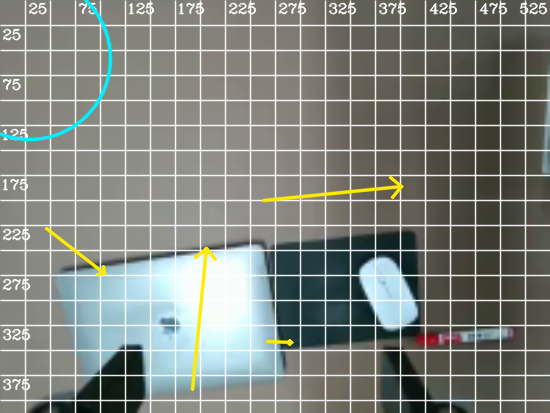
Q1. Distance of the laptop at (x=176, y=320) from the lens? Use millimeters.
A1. 585 millimetres

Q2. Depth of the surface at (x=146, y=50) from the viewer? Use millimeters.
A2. 540 millimetres

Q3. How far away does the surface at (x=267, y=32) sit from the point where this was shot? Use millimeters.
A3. 532 millimetres

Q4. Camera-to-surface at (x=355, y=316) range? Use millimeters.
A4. 580 millimetres

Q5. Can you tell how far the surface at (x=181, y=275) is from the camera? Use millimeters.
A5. 574 millimetres

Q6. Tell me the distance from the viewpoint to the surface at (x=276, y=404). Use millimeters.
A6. 611 millimetres

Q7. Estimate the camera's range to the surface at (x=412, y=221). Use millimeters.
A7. 562 millimetres

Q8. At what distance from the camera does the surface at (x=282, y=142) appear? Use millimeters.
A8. 552 millimetres

